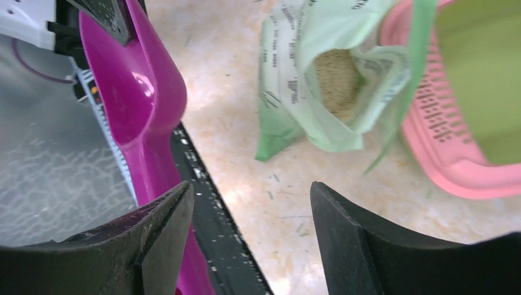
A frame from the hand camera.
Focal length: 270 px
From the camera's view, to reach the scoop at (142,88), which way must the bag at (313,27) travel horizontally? left
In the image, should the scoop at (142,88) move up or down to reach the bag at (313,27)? up
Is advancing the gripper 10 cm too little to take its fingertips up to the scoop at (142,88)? No
